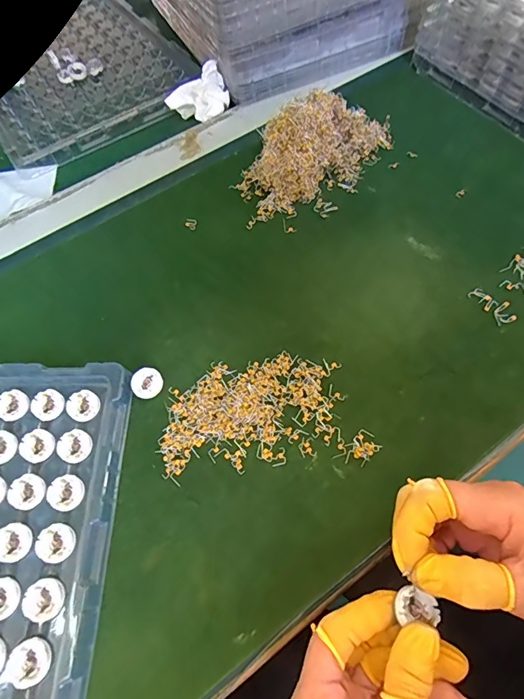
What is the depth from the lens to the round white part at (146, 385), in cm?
32.4
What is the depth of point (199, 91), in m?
0.461
